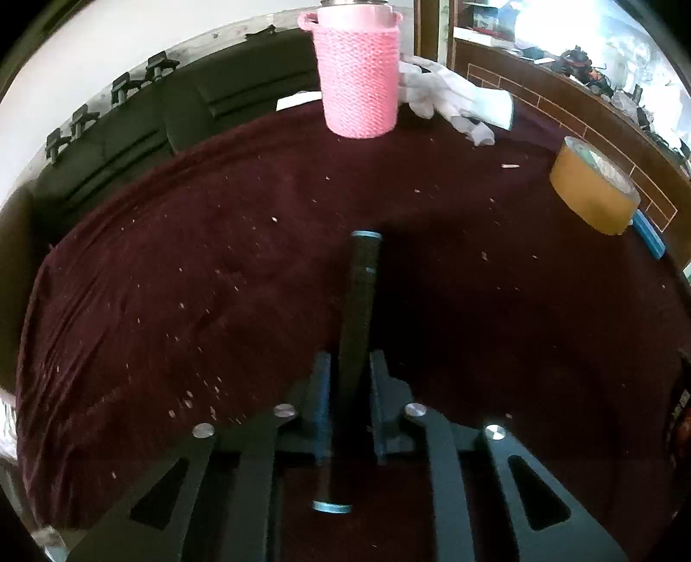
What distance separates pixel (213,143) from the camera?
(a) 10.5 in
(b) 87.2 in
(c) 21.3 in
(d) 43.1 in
a
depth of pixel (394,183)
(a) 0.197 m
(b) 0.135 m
a
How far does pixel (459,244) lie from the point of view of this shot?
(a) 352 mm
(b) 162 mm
b
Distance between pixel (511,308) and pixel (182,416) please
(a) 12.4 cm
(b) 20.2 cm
b
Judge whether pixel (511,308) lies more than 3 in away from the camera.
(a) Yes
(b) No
a
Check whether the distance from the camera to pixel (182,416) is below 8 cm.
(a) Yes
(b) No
b
